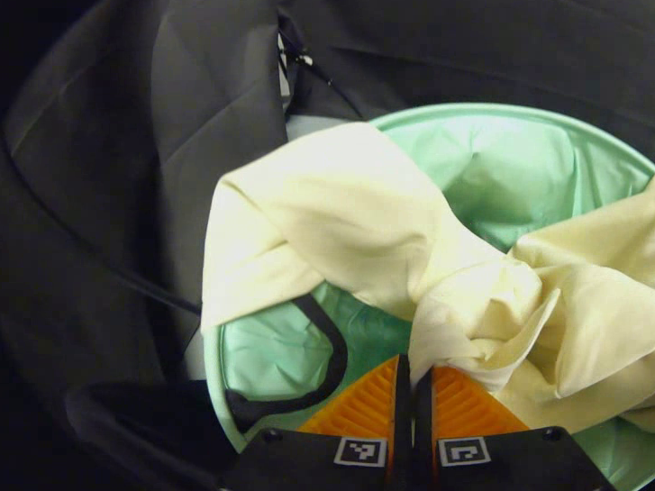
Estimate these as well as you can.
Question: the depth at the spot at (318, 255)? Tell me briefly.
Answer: Roughly 6.7 inches from the viewpoint.

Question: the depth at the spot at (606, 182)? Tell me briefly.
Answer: Roughly 6.4 inches from the viewpoint.

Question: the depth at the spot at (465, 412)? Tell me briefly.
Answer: Roughly 3.2 inches from the viewpoint.

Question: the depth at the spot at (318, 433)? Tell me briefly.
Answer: Roughly 3.1 inches from the viewpoint.

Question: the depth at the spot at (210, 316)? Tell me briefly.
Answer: Roughly 5.6 inches from the viewpoint.

